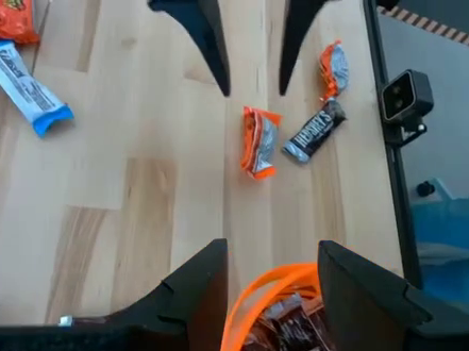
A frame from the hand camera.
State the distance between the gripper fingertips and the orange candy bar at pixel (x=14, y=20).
13 inches
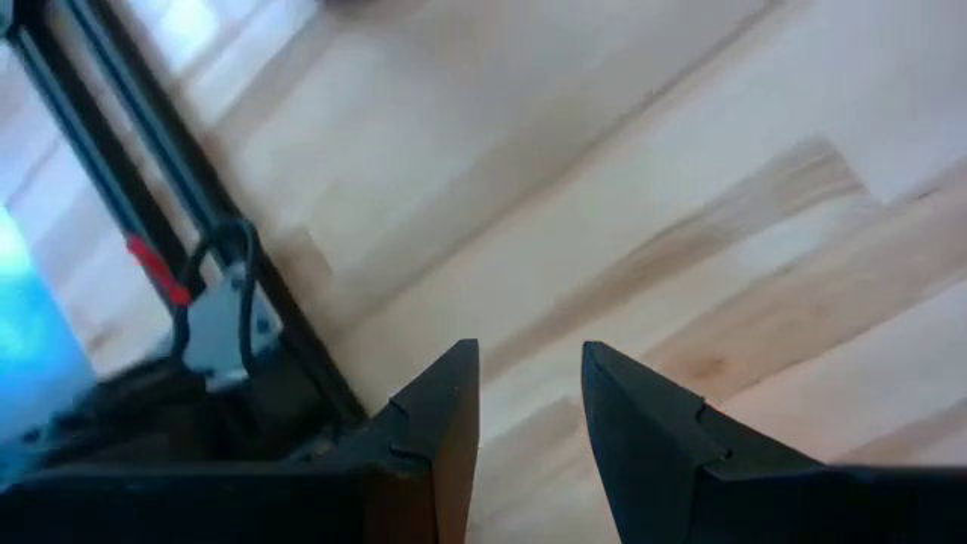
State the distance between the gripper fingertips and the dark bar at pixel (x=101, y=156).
14 inches
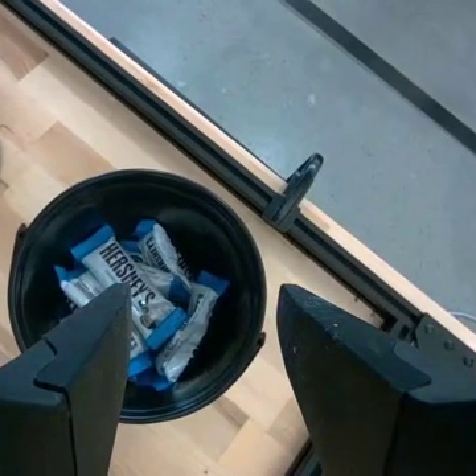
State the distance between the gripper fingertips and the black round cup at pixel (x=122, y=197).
8 inches
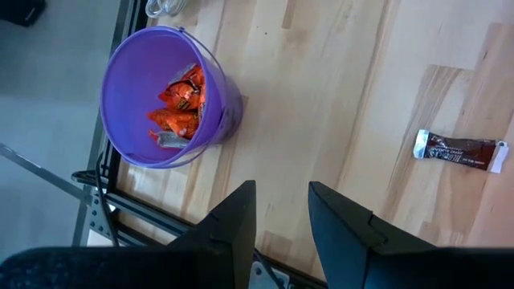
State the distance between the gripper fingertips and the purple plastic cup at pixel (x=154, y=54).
11 inches
